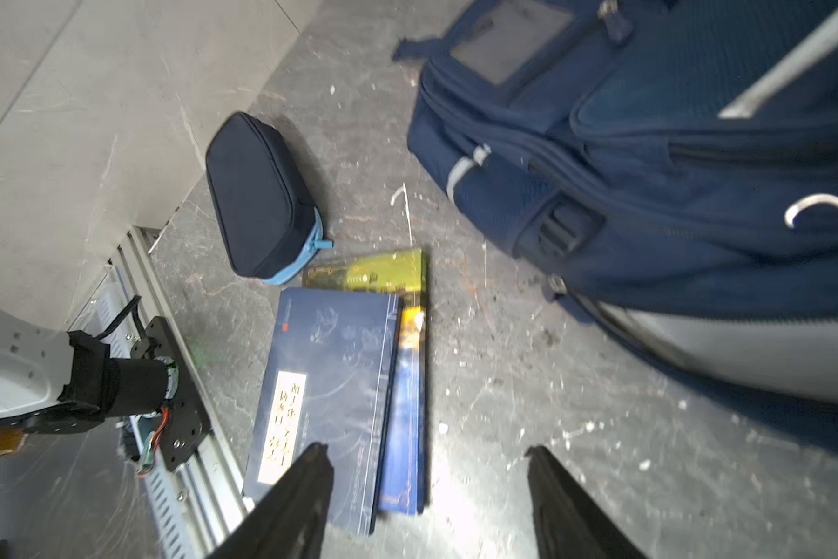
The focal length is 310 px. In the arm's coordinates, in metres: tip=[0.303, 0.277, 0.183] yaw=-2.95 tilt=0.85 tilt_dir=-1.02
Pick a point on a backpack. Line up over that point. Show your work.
Backpack: at (659, 144)
Spot straight below the gripper: (514, 416)
Gap right in the image: about 0.094 m
Gap up in the image: about 0.127 m
Image right, in the arm's axes = (cos(yaw), sin(yaw)) = (cos(-2.95), sin(-2.95)) = (-0.982, -0.190)
Image up, in the arm's axes = (-sin(yaw), cos(yaw)) = (0.190, -0.982)
Move = gap right * image right + gap up * image up = 0.094 * (-0.982, -0.190) + 0.127 * (0.190, -0.982) = (-0.068, -0.143) m
New position = tip + move = (0.303, 0.277) + (-0.068, -0.143) = (0.235, 0.134) m
Length of the move = sqrt((-0.068)^2 + (-0.143)^2) = 0.158 m
Lined up already (within 0.02 m)? 0.158 >= 0.02, so no
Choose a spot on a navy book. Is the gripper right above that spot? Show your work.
Navy book: at (333, 346)
Spot straight below the gripper: (514, 416)
Gap right in the image: about -0.163 m
Gap up in the image: about 0.053 m
Image right, in the arm's axes = (cos(yaw), sin(yaw)) = (cos(-2.95), sin(-2.95)) = (-0.982, -0.190)
Image up, in the arm's axes = (-sin(yaw), cos(yaw)) = (0.190, -0.982)
Move = gap right * image right + gap up * image up = -0.163 * (-0.982, -0.190) + 0.053 * (0.190, -0.982) = (0.170, -0.021) m
New position = tip + move = (0.303, 0.277) + (0.170, -0.021) = (0.473, 0.256) m
Length of the move = sqrt(0.170^2 + (-0.021)^2) = 0.171 m
Lined up (within 0.02 m)? 0.171 >= 0.02, so no
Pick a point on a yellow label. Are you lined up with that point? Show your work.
Yellow label: at (280, 437)
Spot straight below the gripper: (514, 416)
Gap right in the image: about -0.211 m
Gap up in the image: about -0.024 m
Image right, in the arm's axes = (cos(yaw), sin(yaw)) = (cos(-2.95), sin(-2.95)) = (-0.982, -0.190)
Image up, in the arm's axes = (-sin(yaw), cos(yaw)) = (0.190, -0.982)
Move = gap right * image right + gap up * image up = -0.211 * (-0.982, -0.190) + (-0.024) * (0.190, -0.982) = (0.203, 0.064) m
New position = tip + move = (0.303, 0.277) + (0.203, 0.064) = (0.506, 0.341) m
Length of the move = sqrt(0.203^2 + 0.064^2) = 0.213 m
Lined up (within 0.02 m)? 0.213 >= 0.02, so no
